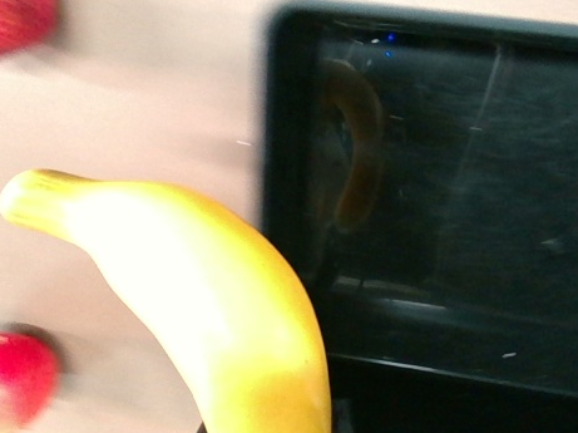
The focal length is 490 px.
does the point at <154, 107> sit closer to the lens than the point at <173, 321> does
Yes or no?
=> No
Is the point at <533, 148> or is the point at <139, 418> the farther one from the camera?
=> The point at <139, 418>
From the camera's point of view, is the point at <365, 402> or the point at <350, 43> farther away?
=> The point at <365, 402>
So how far away from us is the point at <552, 193> in this picture? A rough figure will do. Write numbers in words.
=> Eleven inches
What's the straight distance from the point at <154, 107> over to the point at <350, 43>? A rough figure will do. Write numbers in words.
=> Five inches
